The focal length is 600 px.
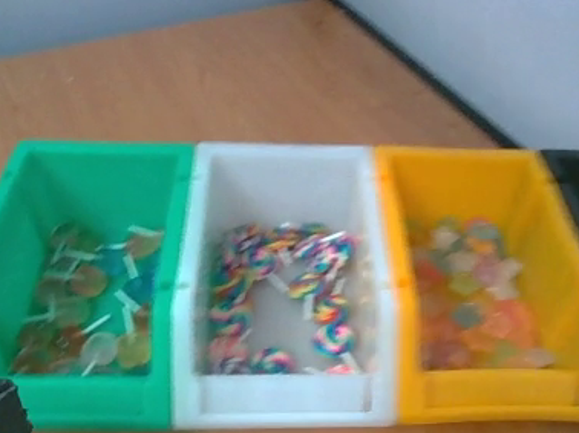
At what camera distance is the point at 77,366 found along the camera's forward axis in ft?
1.22

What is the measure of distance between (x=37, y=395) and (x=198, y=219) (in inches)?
5.09

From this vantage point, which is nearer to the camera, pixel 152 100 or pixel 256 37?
pixel 152 100

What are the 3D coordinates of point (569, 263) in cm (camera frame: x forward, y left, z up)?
(35.9, -17.1, -2.9)

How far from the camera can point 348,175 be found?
419 mm

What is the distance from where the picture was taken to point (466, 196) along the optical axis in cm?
43.5

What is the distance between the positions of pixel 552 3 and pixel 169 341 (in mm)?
414

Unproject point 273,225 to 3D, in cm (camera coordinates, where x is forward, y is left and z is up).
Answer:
(44.8, 1.1, -0.7)

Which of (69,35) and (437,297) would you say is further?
(69,35)

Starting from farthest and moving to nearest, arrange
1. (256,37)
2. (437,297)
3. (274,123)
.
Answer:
(256,37), (274,123), (437,297)

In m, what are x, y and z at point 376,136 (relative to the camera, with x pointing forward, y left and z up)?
(0.555, -0.081, 0.074)

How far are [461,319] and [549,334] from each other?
5.6cm

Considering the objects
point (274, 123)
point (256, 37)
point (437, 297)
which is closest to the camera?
point (437, 297)

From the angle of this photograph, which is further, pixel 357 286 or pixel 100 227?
pixel 100 227

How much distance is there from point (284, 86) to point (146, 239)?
246 millimetres

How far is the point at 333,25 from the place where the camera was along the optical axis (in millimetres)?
706

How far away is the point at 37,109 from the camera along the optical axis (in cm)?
57.1

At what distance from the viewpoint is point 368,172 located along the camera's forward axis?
0.40 m

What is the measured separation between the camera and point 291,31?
2.266 ft

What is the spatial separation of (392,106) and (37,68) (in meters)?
0.36

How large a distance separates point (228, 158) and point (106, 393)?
0.17 m

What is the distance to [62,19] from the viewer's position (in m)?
0.69

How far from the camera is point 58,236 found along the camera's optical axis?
1.433 feet
